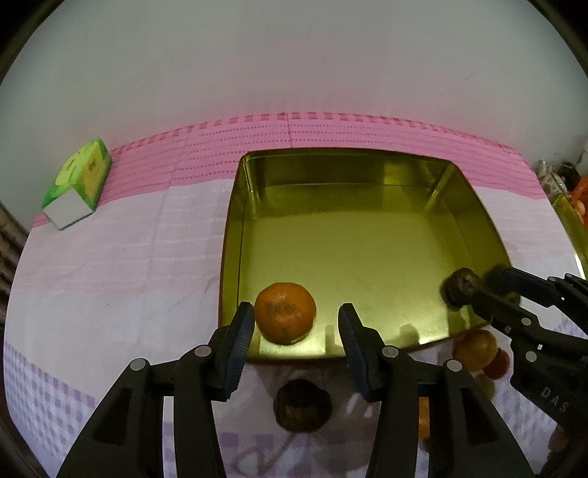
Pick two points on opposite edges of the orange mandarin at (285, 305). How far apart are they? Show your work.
Real span ≈ 4.2 cm
Opposite edges: (285, 282), (285, 345)
Span in the image = 345 - 282 = 63 px
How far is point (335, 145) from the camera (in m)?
0.280
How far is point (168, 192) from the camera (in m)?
0.237
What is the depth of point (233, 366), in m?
0.075
